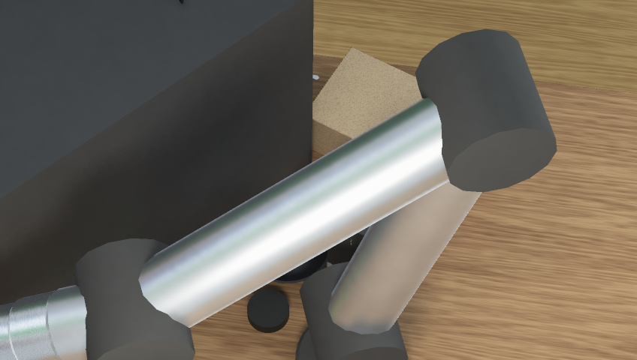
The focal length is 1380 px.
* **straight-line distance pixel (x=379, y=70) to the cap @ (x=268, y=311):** 0.35 m
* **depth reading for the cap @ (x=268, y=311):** 1.65 m
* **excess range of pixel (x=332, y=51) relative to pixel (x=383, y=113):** 1.00 m
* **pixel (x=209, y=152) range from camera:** 1.57 m
